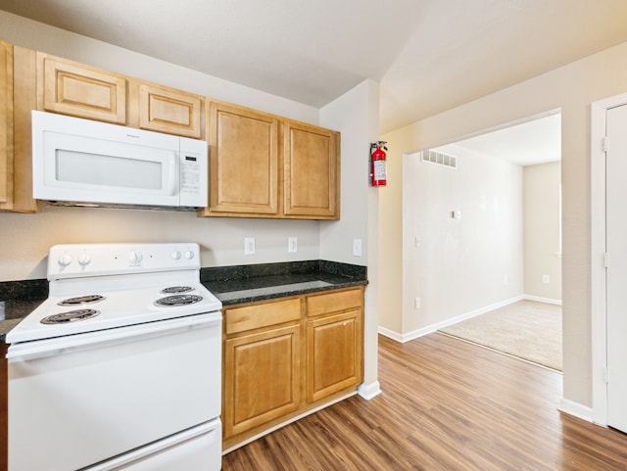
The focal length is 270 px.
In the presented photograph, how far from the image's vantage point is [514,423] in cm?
190

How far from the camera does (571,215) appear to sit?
1984mm

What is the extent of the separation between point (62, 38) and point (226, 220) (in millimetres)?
1451

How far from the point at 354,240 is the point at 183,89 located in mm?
1744

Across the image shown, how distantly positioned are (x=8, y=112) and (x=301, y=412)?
7.87 ft

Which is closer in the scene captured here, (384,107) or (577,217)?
(577,217)

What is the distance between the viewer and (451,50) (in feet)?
6.01

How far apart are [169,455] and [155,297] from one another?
0.77 m

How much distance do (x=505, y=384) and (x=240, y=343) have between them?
7.63 ft

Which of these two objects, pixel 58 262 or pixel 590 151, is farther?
pixel 590 151

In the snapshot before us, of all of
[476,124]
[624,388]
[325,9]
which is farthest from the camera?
[476,124]

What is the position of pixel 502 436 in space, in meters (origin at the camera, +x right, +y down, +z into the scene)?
(1.22, 1.30, 1.77)

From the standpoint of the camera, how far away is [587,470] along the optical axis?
4.98 ft

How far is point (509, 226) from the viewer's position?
16.5 ft

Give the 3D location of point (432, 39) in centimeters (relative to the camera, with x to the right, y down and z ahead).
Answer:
(75, -123, 173)

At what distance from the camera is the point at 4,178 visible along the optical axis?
4.28 ft

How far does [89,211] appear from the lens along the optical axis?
67.6 inches

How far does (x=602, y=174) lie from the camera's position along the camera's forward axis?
1.84 metres

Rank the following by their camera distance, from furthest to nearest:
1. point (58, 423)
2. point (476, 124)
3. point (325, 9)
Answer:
point (476, 124) → point (325, 9) → point (58, 423)

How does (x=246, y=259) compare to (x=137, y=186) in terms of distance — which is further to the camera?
(x=246, y=259)

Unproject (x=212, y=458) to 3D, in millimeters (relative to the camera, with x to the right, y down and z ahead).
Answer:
(-529, 1166, 1435)

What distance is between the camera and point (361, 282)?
2.16 meters

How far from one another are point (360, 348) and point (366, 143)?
165 centimetres
